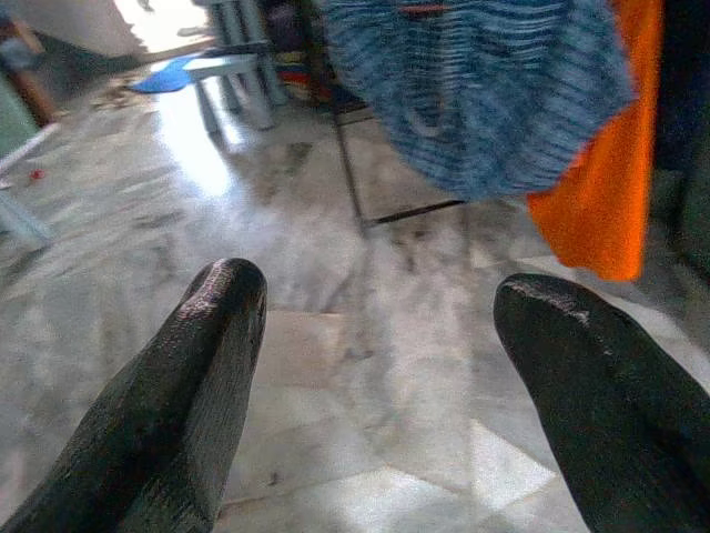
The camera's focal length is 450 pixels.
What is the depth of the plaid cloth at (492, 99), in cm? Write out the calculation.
Actual span ~ 39.3 cm
Opposite edges: (364, 99), (631, 99)
Span in the image = 631 - 364 = 267 px
Depth = focal length * actual span / span in the image = 450 * 39.3 / 267 = 66.2 cm
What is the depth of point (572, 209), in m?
0.797
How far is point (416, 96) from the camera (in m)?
0.696
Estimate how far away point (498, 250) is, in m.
1.184
